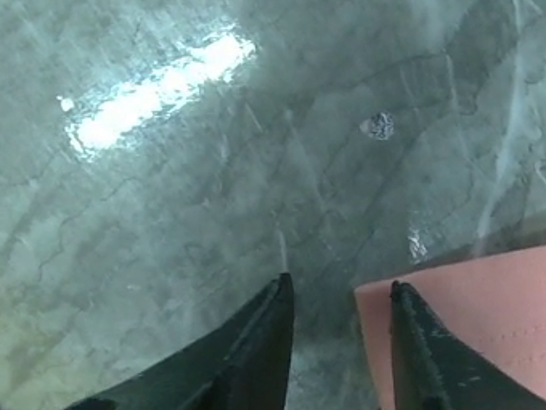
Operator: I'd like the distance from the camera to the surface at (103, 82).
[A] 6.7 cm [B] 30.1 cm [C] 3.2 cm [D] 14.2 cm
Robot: [D]
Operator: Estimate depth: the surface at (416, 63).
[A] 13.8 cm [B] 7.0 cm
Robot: [A]
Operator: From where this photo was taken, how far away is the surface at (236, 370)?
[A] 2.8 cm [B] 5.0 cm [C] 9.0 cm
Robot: [C]
